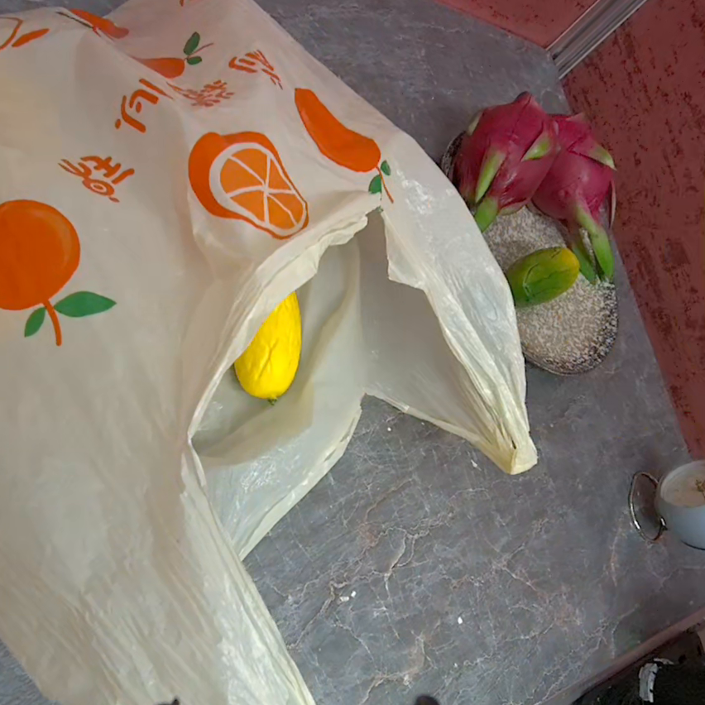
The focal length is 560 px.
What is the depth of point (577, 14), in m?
0.795
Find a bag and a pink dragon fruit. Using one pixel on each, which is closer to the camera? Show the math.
Bag: pixel (21, 210), depth ≈ 22.0 cm
Pink dragon fruit: pixel (507, 144), depth ≈ 50.7 cm
Depths: 22.0 < 50.7
Closer to the camera: bag
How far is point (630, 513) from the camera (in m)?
0.586
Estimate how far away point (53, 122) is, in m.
0.244
